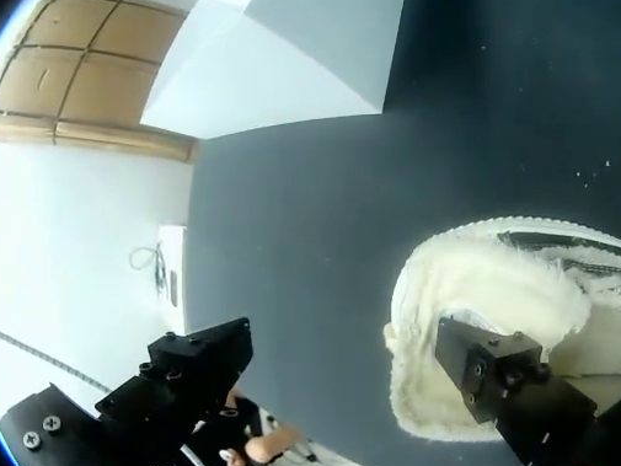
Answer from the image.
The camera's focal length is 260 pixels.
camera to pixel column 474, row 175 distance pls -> Somewhere near 15 centimeters.
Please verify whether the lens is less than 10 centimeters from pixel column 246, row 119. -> Nope.
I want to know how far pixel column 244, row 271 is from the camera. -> The camera is 32 centimeters from pixel column 244, row 271.
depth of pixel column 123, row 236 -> I'd say 102 centimeters.
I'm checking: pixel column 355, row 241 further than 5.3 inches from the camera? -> Yep.
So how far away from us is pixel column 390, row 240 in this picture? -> I'd estimate 19 centimeters.
